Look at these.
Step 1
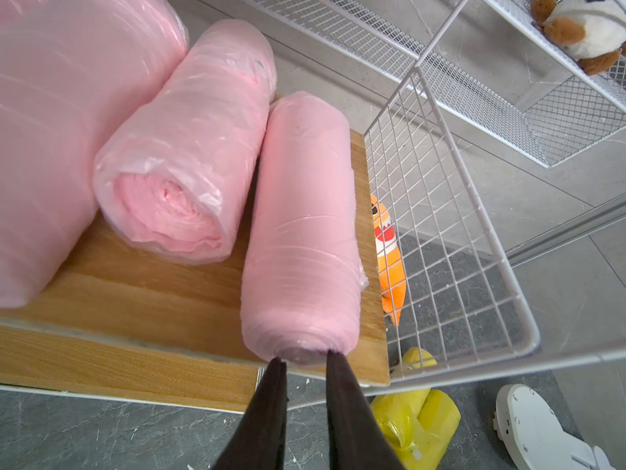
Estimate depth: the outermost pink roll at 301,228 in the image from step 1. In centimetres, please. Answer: About 9.8 cm.
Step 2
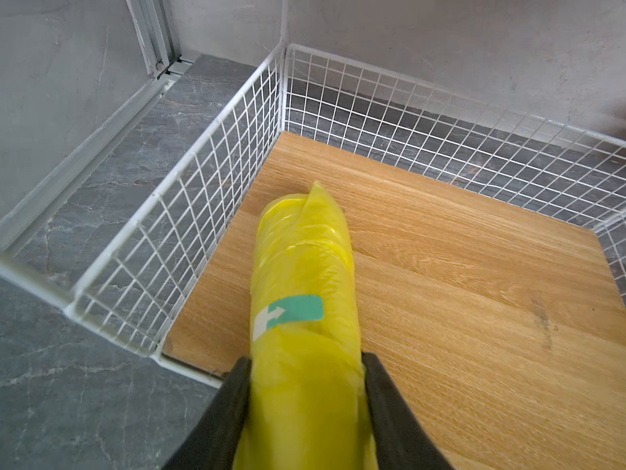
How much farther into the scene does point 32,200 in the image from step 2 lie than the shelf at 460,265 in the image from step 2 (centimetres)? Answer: About 4.1 cm.
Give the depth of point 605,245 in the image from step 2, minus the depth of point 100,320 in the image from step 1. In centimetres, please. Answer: 14.2 cm.
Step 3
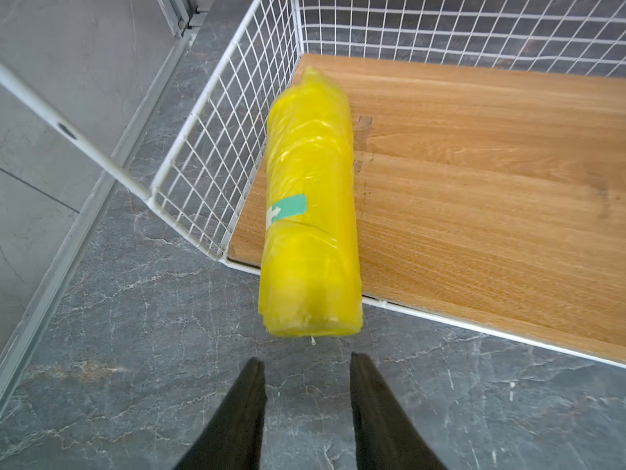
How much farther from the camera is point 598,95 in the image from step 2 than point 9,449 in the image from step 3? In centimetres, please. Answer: 15.9 cm.
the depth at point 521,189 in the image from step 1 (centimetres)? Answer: About 56.6 cm.
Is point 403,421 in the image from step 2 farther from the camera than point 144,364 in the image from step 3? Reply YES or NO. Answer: NO.
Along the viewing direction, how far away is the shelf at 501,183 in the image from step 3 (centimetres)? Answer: About 17.4 cm.
